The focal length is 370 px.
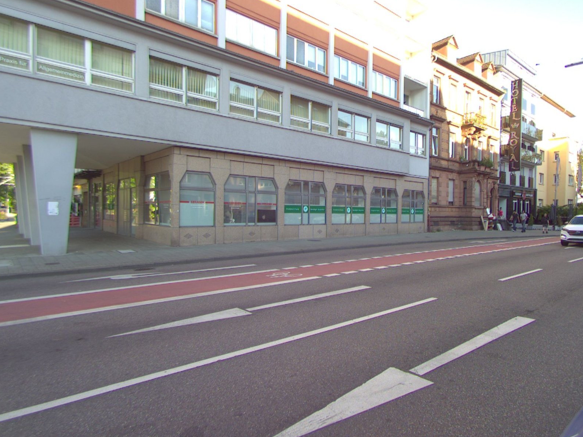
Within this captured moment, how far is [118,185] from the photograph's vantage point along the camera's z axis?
21393 mm

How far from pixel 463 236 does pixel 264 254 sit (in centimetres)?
1549

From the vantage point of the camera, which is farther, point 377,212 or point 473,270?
point 377,212

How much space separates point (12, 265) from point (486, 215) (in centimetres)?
3156

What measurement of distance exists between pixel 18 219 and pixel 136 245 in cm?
1193

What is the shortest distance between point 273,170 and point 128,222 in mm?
8194

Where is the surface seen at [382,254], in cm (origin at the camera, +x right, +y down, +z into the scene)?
(349, 133, 1377)

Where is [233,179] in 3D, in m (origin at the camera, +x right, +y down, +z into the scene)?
(-2.64, -1.73, 16.92)

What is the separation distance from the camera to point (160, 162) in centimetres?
1629

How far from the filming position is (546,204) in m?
42.6

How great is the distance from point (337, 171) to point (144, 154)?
33.3ft

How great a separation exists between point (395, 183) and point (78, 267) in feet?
63.9

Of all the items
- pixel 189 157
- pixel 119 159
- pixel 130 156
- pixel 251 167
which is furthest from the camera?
pixel 119 159

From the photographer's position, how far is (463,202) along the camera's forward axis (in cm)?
3017

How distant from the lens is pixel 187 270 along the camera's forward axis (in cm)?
1032

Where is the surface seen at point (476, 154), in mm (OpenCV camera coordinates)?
(16644, -5524, 31910)

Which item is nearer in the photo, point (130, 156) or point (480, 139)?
point (130, 156)

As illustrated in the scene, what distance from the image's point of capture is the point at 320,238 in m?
19.0

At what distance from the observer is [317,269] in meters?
10.1

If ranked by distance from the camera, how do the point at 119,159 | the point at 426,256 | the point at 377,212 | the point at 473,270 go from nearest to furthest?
the point at 473,270
the point at 426,256
the point at 119,159
the point at 377,212

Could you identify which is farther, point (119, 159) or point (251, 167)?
point (119, 159)

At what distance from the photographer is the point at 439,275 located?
9.06m

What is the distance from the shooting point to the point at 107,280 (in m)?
8.79
